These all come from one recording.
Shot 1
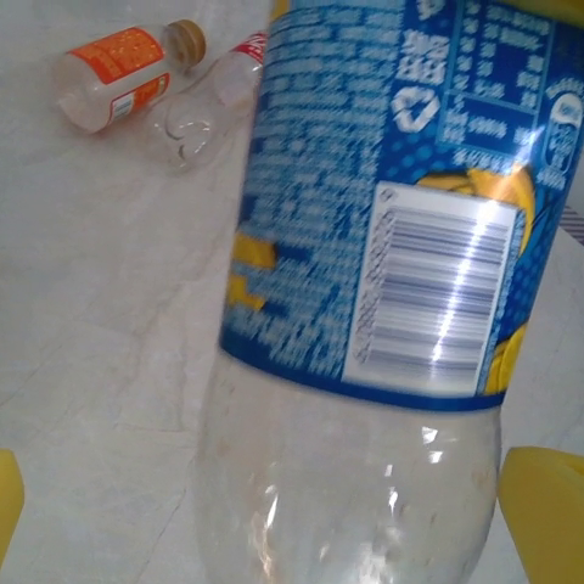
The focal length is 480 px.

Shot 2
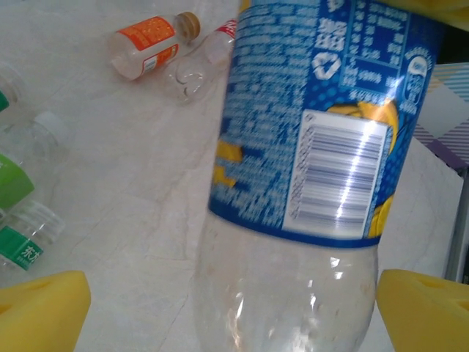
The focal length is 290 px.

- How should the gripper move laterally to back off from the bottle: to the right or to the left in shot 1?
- right
